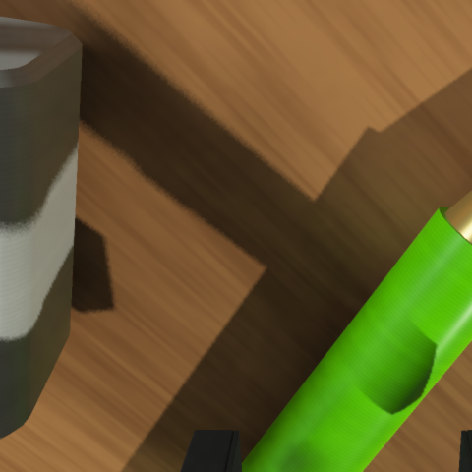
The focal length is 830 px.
| the marker depth along approach from fingertips | 1.0 cm |
| the spot at pixel (391, 149) offset from fingertips along pointing direction | 2.6 cm |
| end effector tip to the spot at pixel (455, 421) distance | 3.4 cm |
| shift to point the fingers at the marker | 1.1 cm to the right, 2.0 cm up |
